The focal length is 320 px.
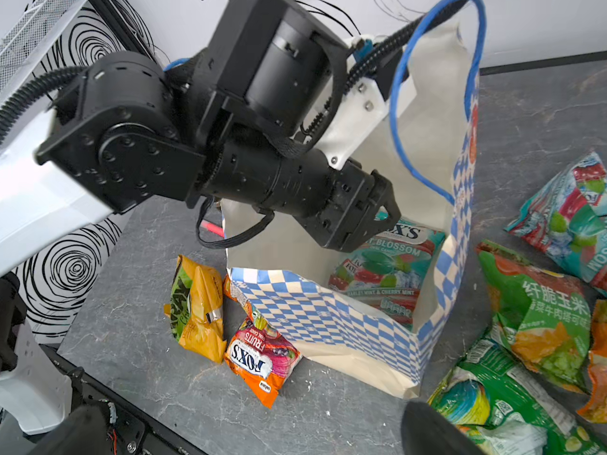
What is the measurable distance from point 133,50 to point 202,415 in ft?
2.834

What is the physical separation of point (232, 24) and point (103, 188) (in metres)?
0.112

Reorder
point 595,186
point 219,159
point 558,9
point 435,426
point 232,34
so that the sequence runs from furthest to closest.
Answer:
point 558,9 > point 595,186 > point 219,159 > point 232,34 > point 435,426

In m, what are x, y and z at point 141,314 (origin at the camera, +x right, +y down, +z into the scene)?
(-0.340, 0.171, 0.617)

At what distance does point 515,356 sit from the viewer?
1.287 ft

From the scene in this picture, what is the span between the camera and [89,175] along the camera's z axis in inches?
6.40

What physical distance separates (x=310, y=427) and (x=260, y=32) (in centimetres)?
43.9

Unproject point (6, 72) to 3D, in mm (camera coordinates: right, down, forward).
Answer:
(-568, -280, 533)

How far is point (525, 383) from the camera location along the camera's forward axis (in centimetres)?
35.8

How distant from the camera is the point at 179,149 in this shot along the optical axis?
0.556ft

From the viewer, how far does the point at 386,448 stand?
0.400m

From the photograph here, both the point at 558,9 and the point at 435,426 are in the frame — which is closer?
the point at 435,426

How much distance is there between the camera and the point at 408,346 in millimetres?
238

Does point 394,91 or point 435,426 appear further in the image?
point 394,91

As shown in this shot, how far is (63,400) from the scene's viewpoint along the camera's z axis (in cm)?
40.5

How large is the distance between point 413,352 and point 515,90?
53.6cm

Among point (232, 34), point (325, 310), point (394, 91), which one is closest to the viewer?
point (232, 34)

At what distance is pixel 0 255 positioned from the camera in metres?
0.180

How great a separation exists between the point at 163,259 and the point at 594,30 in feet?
2.760

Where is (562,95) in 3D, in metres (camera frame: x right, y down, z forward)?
(0.389, -0.189, 0.569)

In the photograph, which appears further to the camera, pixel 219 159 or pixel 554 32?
pixel 554 32

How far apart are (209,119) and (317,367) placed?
389 mm

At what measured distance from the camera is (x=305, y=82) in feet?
0.604
